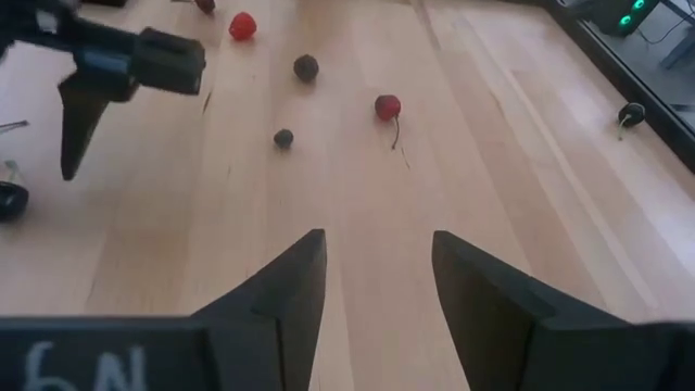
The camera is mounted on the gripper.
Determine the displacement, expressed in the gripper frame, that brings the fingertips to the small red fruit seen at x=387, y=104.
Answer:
Right: 1.0 in, up: 0.8 in, forward: 8.9 in.
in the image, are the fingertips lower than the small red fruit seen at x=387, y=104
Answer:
Yes.
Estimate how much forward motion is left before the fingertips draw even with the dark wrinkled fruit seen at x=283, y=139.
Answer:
7.0 in.
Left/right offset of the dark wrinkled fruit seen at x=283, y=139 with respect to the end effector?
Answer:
Left: 2.4 in.
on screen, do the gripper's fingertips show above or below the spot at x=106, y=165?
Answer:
Below.
